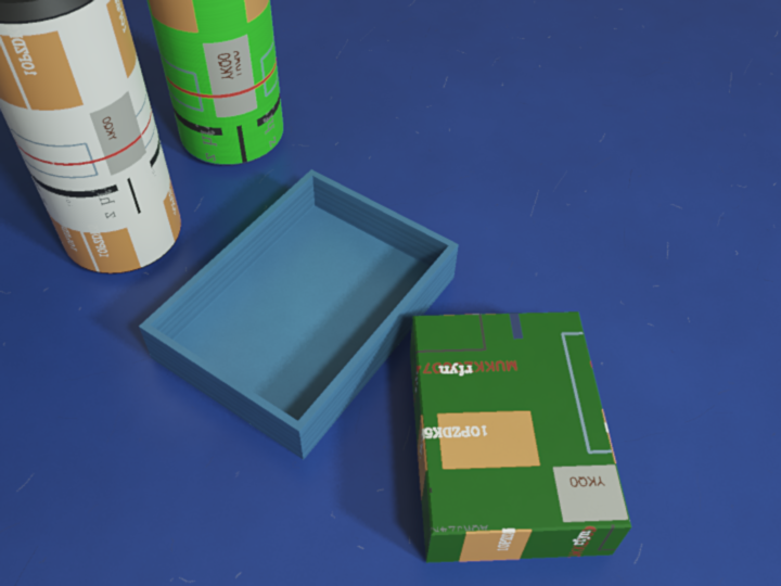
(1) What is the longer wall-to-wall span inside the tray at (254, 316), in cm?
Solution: 10.4 cm
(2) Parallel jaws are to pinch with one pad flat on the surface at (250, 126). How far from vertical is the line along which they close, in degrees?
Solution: 90°
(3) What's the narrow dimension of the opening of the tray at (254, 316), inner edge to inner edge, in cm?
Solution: 7.4 cm
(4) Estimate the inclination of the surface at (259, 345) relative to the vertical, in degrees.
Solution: 90°
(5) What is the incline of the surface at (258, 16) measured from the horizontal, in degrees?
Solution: 90°
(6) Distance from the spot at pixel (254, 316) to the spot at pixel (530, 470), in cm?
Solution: 13.6 cm
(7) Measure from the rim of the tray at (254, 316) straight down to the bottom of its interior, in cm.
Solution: 2.0 cm
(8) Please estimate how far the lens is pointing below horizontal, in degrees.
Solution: 52°
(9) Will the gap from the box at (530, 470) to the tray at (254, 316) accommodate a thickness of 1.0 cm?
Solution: no
